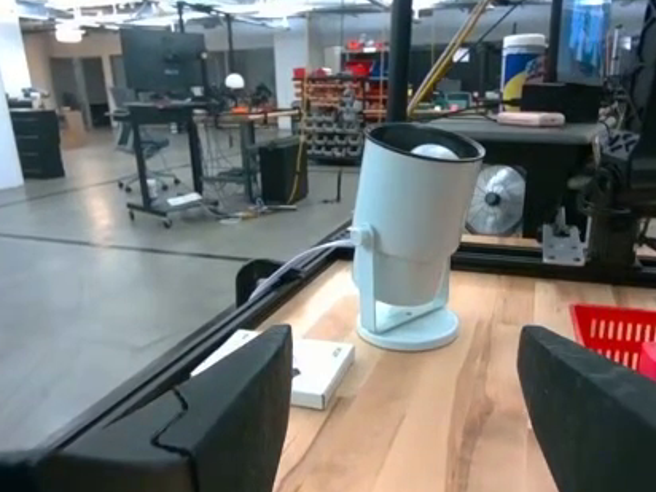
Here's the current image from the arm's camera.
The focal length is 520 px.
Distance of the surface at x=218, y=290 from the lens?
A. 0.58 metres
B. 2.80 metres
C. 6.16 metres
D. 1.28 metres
B. 2.80 metres
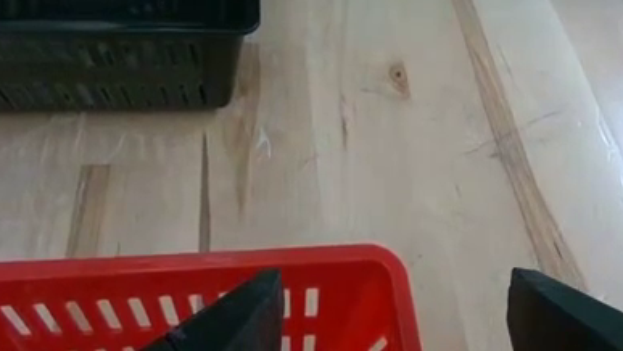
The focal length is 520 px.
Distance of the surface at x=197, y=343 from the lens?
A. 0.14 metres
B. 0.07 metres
B. 0.07 metres
